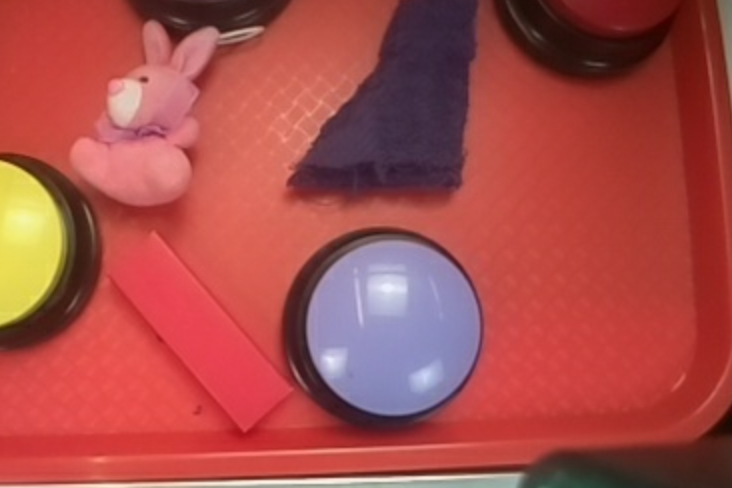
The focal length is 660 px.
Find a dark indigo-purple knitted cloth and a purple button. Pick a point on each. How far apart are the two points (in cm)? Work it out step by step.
Dark indigo-purple knitted cloth: at (397, 91), depth ≈ 28.6 cm
Purple button: at (385, 325), depth ≈ 26.4 cm
Difference across the image ≈ 10.2 cm
Depth difference = 28.6 − 26.4 = 2.2 cm
Straight-line distance = √(difference across the image² + depth difference²) = √(10.2² + 2.2²) = 10.4 cm
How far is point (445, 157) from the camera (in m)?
0.284
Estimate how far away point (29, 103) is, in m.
0.302
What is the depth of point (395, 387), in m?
0.266
